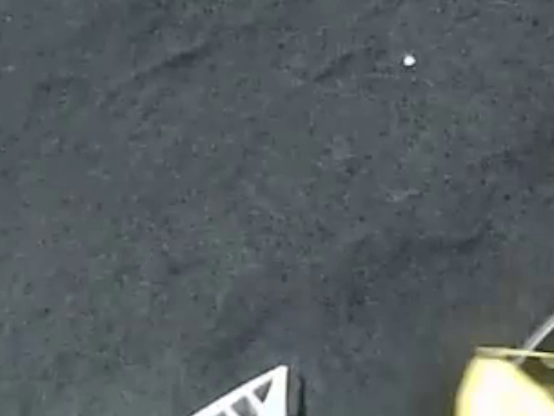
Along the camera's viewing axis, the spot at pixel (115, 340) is 16.9cm out.
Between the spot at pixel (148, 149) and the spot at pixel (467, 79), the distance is 6.8cm.
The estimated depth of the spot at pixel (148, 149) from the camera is 17.8cm.
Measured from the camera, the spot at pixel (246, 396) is 11.6cm away.
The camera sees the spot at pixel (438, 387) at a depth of 14.4cm.
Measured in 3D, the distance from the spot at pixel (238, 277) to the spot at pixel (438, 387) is 4.5cm.
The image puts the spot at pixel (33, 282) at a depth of 17.8cm.
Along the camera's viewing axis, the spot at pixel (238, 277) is 16.2cm out.
